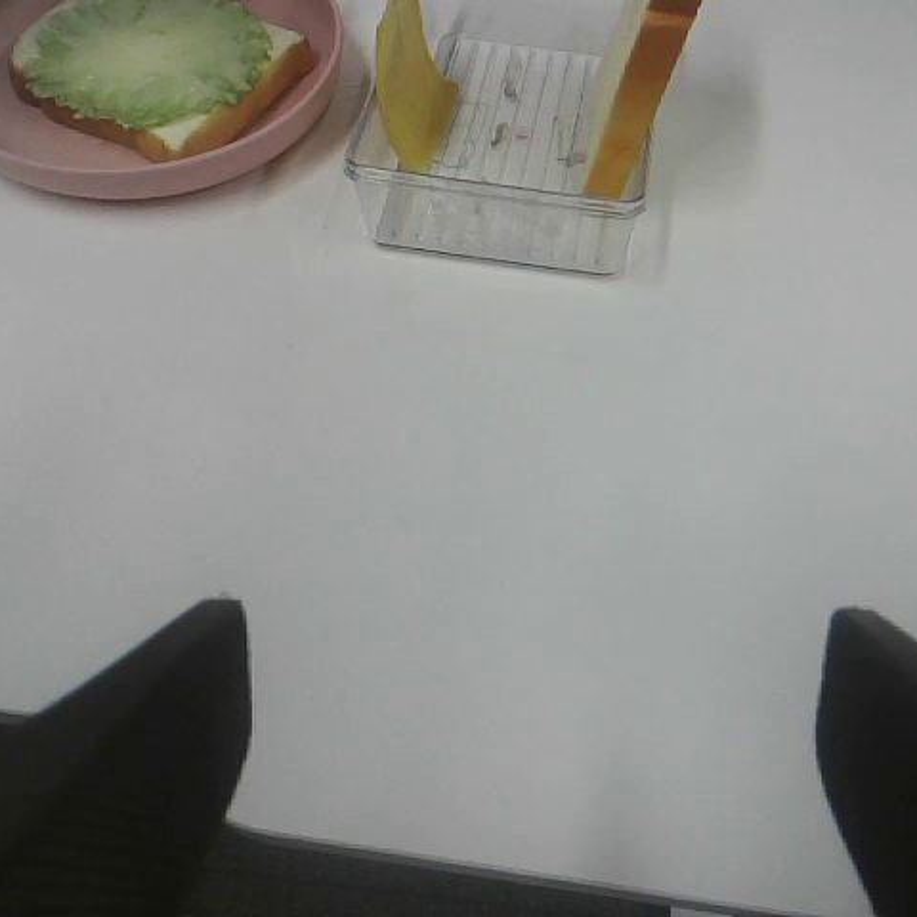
For a student exercise: find the displacement, in the gripper frame, from the fingertips to the cheese at (x=417, y=100). [inches] Use signs: + is right and down and forward.
-2.1, -2.1, +15.6

vertical offset of the bread at (x=191, y=134) from the tool axis in the gripper frame? [inches] Use signs: + is down.
-1.5

The bread at (x=191, y=134), left or right of the fingertips, and how much? [inches] Count right as positive.
-6.2

distance camera the bread at (x=191, y=134)
[inches]
17.8

